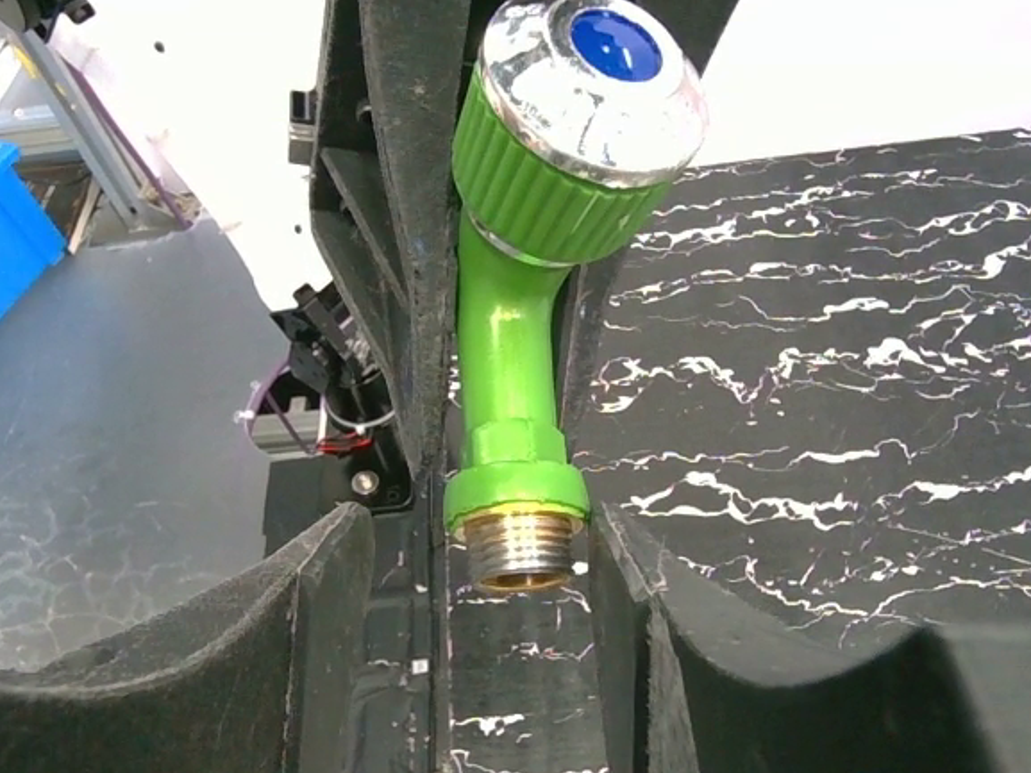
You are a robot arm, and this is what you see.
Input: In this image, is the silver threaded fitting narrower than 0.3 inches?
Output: No
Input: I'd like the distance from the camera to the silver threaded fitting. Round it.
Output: Approximately 5 inches.
